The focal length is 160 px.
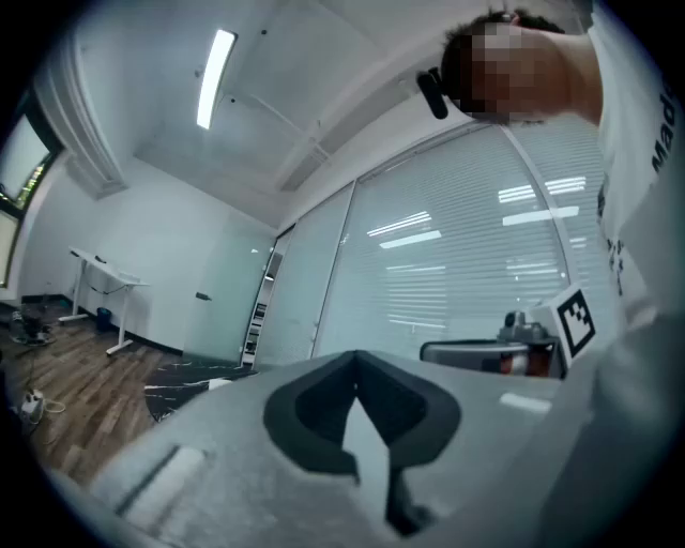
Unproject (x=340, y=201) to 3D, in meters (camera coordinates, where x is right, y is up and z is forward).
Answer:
(-0.070, 0.617, 1.340)

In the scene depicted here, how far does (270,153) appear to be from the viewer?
2242 mm

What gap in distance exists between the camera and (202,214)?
6.132 feet

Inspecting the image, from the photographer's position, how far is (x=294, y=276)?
1457 millimetres

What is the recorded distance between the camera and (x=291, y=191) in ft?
9.747

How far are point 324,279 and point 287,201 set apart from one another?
2.728 meters

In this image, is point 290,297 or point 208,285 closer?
point 290,297

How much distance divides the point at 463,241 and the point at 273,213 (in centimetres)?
315.0

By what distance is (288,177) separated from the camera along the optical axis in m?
2.556

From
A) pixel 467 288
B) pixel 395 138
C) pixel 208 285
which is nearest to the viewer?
pixel 467 288

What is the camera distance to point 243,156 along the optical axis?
7.439 feet

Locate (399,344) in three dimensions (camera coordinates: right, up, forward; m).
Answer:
(0.197, -0.280, 0.583)

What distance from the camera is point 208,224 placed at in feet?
6.333

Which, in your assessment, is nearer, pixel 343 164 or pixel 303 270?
pixel 303 270

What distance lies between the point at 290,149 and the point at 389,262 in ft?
8.661

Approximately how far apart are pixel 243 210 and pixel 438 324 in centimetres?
316.4

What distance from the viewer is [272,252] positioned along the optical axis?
2660mm

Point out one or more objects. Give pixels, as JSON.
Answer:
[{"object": "table", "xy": [181, 386]}]
